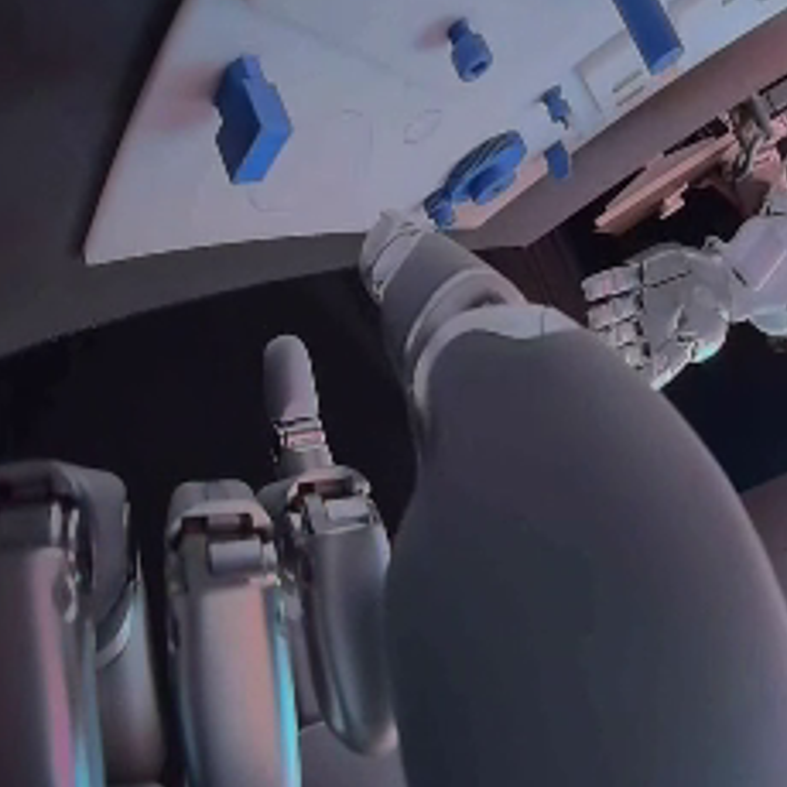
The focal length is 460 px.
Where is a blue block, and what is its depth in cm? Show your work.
Pixel: (251, 131)
Opposite edges: (229, 69), (268, 171)
Size in the image = sqrt((268 - 229)**2 + (171 - 69)**2) = 109 px
Physical size ~ 2.7 cm
Depth = focal length * physical size / size in the image = 460 * 2.7 / 109 = 11.4 cm
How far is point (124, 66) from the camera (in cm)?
9.3
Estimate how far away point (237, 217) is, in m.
0.193
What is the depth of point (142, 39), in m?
0.089
